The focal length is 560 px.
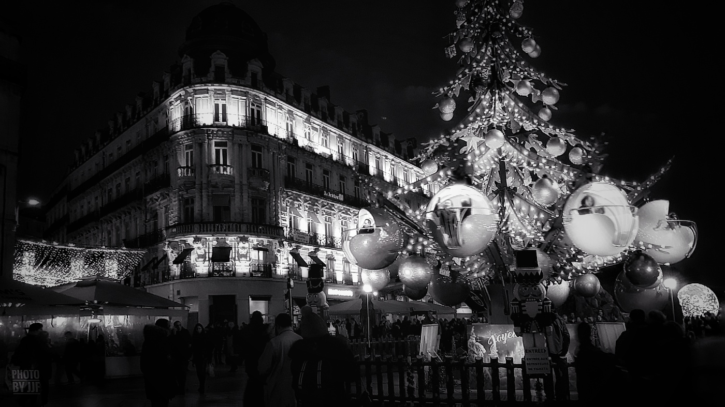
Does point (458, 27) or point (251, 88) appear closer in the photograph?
point (458, 27)

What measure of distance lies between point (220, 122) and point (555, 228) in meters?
28.0

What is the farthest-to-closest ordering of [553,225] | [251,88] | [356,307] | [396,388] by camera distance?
[251,88] → [356,307] → [396,388] → [553,225]

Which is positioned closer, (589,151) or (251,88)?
(589,151)

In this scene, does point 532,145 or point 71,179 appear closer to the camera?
point 532,145

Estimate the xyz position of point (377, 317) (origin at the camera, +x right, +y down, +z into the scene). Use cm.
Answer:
(85, 637, 3139)

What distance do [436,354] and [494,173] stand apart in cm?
407

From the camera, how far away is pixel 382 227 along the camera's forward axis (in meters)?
9.94

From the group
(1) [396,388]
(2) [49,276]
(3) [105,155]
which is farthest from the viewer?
(3) [105,155]

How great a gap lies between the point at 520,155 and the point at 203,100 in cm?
2798

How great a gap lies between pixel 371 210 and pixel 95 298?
924cm

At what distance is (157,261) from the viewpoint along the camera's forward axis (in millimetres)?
34250

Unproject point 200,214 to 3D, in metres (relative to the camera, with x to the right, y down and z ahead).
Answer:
(-9.78, 0.66, 33.81)

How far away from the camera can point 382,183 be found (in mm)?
10844

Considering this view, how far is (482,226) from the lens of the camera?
334 inches

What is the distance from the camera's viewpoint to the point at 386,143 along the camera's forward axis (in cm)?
5228

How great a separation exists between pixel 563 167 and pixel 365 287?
5900mm

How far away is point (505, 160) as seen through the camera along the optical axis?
10.8 meters

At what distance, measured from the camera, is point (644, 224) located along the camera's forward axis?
9.90 meters

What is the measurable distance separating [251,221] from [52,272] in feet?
39.9

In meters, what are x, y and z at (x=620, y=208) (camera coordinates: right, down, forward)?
(3.73, 0.07, 8.12)

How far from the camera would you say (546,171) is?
1063 cm

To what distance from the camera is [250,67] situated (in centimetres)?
3594
